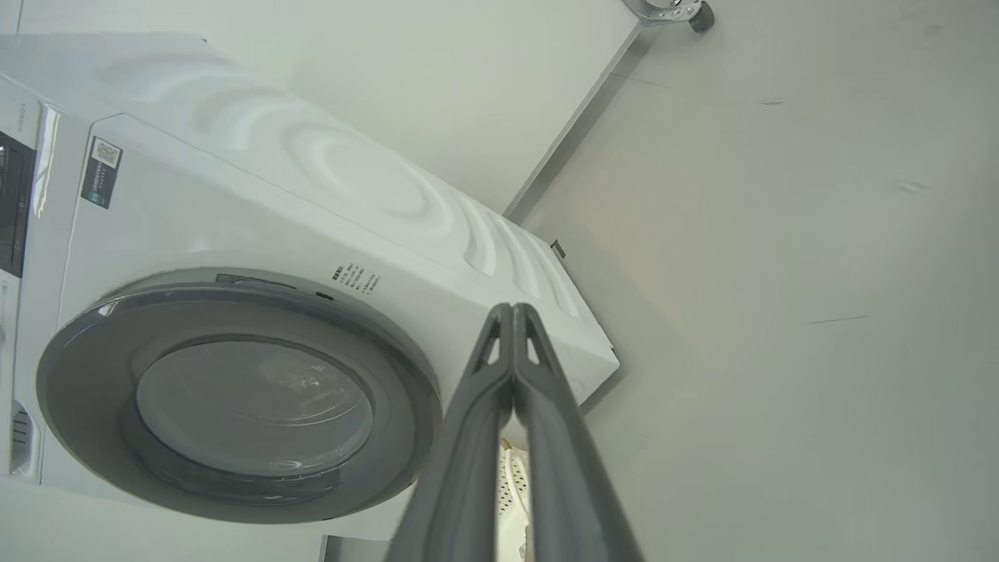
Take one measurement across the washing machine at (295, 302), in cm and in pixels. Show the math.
Physical span ≈ 69.9 cm
Opposite edges: (267, 523), (320, 111)
Span in the image = √((320 - 267)² + (523 - 111)²) = 415 px
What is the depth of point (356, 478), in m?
0.599
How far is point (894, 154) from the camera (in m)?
0.440
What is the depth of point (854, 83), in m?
0.514
